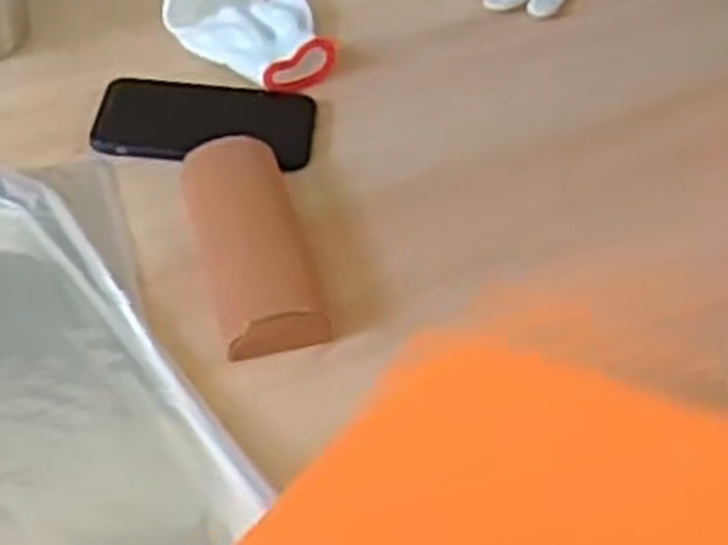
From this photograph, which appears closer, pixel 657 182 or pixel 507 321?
pixel 507 321

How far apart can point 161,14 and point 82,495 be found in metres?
0.434

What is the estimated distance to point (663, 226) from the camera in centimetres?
71.5

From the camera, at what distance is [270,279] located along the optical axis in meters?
0.673

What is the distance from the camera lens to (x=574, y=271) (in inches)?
27.05

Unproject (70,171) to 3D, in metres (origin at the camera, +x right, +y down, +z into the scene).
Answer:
(-0.202, -0.069, 0.751)

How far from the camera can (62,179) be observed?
2.448ft

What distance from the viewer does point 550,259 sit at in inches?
27.44

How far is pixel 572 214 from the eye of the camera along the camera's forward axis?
72.9 centimetres

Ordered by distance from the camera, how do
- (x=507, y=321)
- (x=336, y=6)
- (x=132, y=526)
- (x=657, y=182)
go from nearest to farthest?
(x=132, y=526) < (x=507, y=321) < (x=657, y=182) < (x=336, y=6)

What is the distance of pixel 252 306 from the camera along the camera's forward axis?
2.182 ft

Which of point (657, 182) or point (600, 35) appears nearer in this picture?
point (657, 182)

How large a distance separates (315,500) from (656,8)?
2.096 ft

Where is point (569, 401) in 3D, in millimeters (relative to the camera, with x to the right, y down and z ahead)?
(89, 56, 470)

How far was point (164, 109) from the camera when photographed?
0.795 meters

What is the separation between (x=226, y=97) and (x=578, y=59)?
0.291 meters

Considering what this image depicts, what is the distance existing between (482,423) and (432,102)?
408mm

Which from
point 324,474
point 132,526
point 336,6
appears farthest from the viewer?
point 336,6

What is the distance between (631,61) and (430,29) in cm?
17.2

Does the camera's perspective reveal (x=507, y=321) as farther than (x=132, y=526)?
Yes

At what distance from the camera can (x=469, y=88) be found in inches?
33.48

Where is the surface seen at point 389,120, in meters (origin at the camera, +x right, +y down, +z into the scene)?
(0.019, -0.114, 0.813)

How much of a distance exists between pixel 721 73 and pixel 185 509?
0.584m
